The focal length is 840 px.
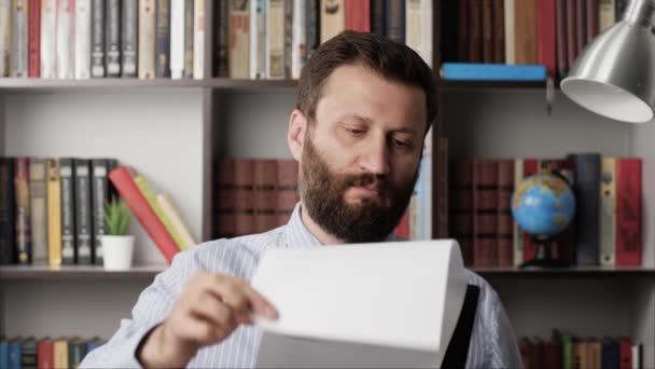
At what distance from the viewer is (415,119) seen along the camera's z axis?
1155 mm

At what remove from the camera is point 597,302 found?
261 centimetres

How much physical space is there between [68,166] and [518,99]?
1.37 meters

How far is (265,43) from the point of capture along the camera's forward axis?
2342mm

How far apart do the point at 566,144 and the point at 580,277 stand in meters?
0.49

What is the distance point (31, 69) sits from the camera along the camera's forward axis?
7.70 feet

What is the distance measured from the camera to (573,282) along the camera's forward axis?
260 cm

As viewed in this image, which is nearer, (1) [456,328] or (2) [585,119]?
(1) [456,328]

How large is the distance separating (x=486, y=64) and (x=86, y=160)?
1.17 metres

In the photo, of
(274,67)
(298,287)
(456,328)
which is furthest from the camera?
(274,67)

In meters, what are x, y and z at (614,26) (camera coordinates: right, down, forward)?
(0.53, -0.29, 1.55)

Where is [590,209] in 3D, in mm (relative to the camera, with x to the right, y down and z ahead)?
(760, 73, 2414)

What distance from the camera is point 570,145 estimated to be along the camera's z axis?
8.53 feet

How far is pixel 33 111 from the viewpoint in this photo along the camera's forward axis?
2.56 m

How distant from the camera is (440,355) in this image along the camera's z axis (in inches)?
32.7

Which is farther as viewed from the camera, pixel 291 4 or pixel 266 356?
pixel 291 4

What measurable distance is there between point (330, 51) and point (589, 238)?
4.67ft

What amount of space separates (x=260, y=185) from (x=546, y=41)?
0.90 metres

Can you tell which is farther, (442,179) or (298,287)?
(442,179)

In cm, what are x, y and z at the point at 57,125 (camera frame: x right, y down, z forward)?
(-83, -18, 256)

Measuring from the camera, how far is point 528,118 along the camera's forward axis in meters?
2.60

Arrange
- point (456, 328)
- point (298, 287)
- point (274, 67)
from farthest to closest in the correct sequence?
point (274, 67)
point (456, 328)
point (298, 287)

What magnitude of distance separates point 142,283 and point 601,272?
1.32 metres
